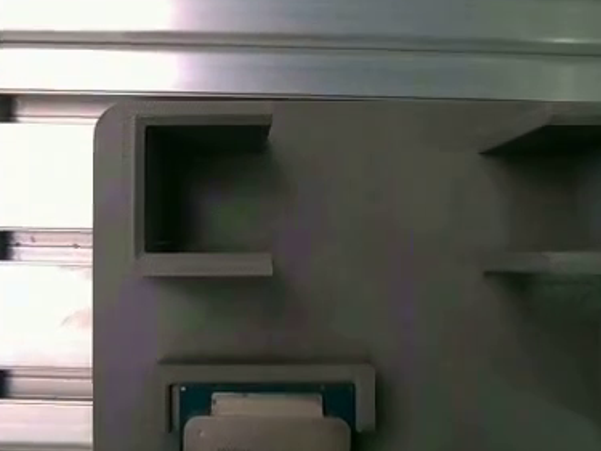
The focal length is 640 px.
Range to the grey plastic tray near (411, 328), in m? 0.180 m
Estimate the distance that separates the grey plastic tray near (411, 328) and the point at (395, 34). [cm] 8.5 cm
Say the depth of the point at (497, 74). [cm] 19.3 cm
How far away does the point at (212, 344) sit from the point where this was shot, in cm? 17.4 cm
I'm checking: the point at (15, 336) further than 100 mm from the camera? yep
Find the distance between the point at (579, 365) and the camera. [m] 0.185 m
